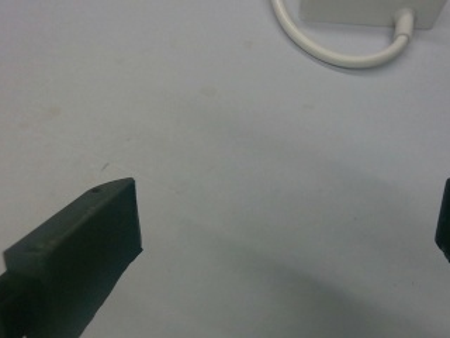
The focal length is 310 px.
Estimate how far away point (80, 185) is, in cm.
15.5
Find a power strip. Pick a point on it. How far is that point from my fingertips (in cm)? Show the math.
Where the fingertips would meet: at (282, 186), depth ≈ 11.2 cm
Power strip: at (332, 14), depth ≈ 19.3 cm
Forward = object depth − fingertip depth = 19.3 − 11.2 = 8.1 cm
Right of the fingertips ≈ 3.8 cm
Down from the fingertips ≈ -10.4 cm
Straight-line distance = √(forward² + right² + down²) = √(8.1² + 3.8² + (-10.4)²) = 13.7 cm
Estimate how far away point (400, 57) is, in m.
0.187
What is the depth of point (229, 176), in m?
0.156
